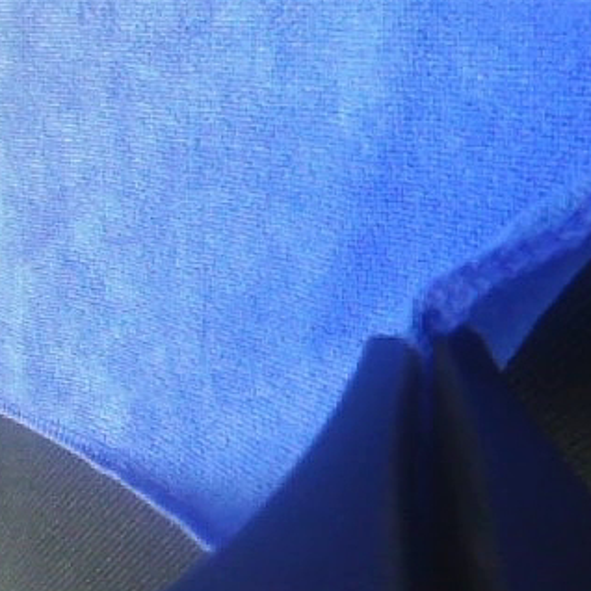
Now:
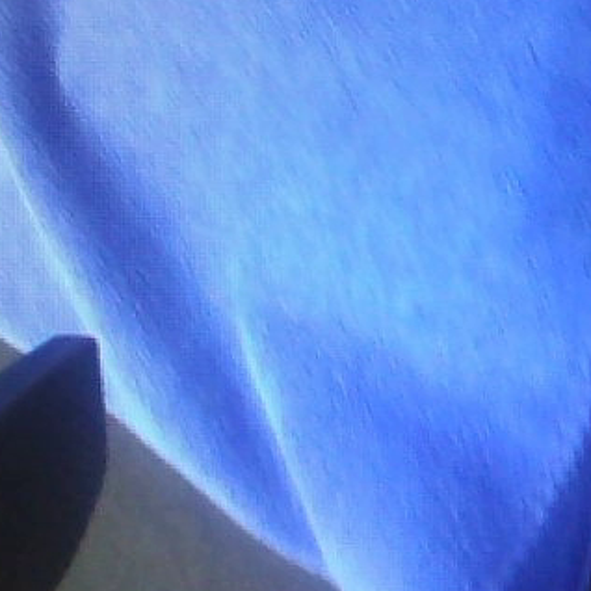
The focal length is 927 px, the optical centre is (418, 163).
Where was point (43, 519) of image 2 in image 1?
on the gripper
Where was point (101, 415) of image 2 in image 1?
on the gripper
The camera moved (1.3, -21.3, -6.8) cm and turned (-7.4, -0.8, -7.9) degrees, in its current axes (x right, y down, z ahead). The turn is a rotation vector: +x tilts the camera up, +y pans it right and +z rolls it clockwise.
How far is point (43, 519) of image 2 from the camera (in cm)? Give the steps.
Match in image 1: it moves with the camera, so can't triangulate
Depth ≈ 10.2 cm
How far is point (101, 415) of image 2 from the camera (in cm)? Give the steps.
Match in image 1: it moves with the camera, so can't triangulate
Depth ≈ 12.0 cm
